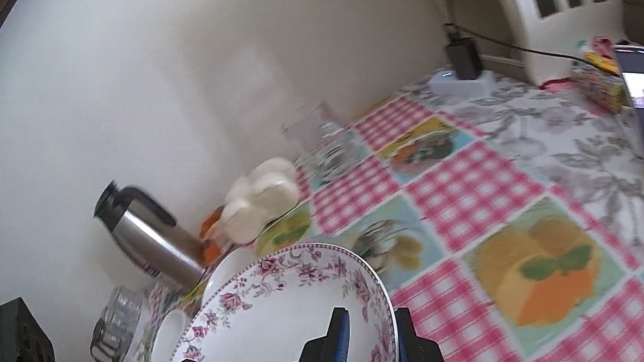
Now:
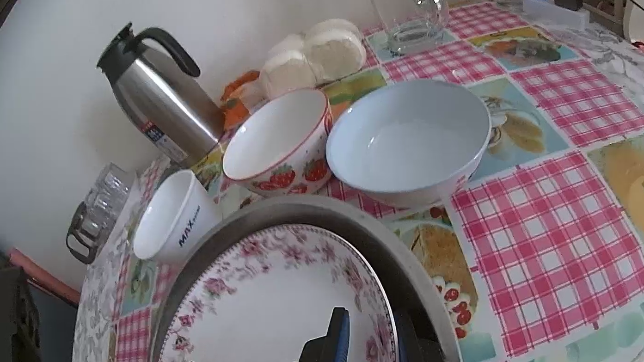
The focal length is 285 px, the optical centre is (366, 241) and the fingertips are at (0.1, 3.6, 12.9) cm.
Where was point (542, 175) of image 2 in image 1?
[417, 291]
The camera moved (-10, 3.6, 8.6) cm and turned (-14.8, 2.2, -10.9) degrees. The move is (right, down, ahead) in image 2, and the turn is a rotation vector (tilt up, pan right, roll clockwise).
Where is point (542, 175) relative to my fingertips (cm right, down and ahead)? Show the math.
In image 1: (417, 291)
Lens distortion: too large to triangulate
Depth by eye ≈ 18.3 cm
Right of the camera ≈ 13.4 cm
Down from the camera ≈ -5.0 cm
From the fingertips = (right, down, depth) - fingertips = (13.4, -5.0, 18.3) - (0.1, 3.6, 12.9) = (13.3, -8.6, 5.4) cm
Between the fingers? no
